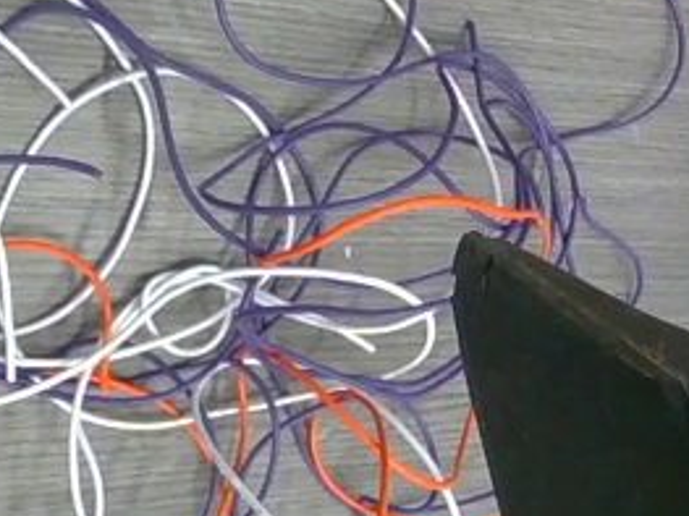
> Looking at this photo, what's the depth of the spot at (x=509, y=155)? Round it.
~30 centimeters.
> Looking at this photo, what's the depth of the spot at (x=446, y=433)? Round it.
~33 centimeters.
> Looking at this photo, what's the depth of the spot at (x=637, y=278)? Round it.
~35 centimeters.
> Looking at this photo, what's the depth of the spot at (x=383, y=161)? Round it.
~28 centimeters.
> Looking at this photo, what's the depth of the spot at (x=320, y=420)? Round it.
~31 centimeters.
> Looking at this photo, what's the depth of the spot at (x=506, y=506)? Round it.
~14 centimeters.
